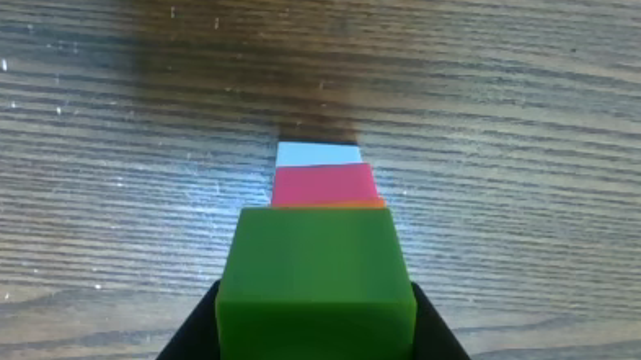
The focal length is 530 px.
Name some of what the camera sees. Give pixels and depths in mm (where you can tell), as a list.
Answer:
- green cube [315, 289]: 76 mm
- red cube [327, 184]

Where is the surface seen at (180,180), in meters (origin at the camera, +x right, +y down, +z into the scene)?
(-0.046, 0.000, 0.173)

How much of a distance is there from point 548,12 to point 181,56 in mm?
110

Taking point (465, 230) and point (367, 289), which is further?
point (465, 230)

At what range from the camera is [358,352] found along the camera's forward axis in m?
0.077

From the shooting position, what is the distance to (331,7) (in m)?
0.152

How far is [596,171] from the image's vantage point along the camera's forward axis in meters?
0.176

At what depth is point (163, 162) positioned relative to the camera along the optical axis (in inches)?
6.70

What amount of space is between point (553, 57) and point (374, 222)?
10.5 cm

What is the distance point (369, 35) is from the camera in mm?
156

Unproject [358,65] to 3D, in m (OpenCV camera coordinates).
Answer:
(0.011, -0.035, 0.160)

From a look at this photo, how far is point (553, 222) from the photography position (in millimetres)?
183

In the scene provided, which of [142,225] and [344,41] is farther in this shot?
[142,225]

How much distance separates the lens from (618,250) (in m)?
0.188

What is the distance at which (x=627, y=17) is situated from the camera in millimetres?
156

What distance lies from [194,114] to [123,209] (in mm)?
42

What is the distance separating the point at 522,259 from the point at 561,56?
72mm

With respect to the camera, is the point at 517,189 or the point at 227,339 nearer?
the point at 227,339
